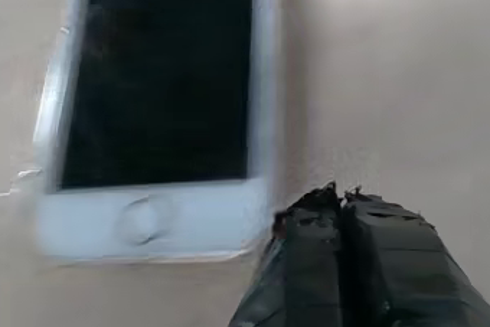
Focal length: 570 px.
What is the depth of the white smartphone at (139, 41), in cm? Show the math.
Actual size ≈ 5.6 cm
Opposite edges: (61, 40), (278, 44)
Size in the image = √((278 - 61)² + (44 - 40)²) = 217 px
Depth = focal length × actual size / size in the image = 570 × 5.6 / 217 = 14.7 cm
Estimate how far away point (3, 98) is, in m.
0.150
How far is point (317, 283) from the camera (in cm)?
6.8
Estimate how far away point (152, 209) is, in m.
0.129
